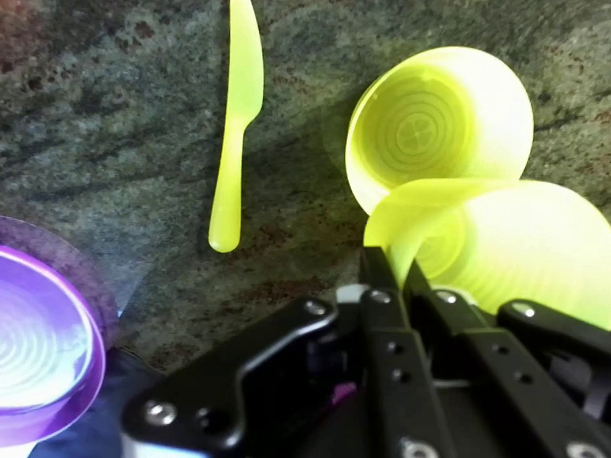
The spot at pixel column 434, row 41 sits 12.2 inches from the camera.
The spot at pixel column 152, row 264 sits 13.8 inches from the camera.
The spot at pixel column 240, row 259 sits 14.1 inches from the camera.
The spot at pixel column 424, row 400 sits 3.2 inches from the camera.
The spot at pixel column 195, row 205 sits 13.2 inches from the camera.
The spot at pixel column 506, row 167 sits 12.1 inches from the camera.
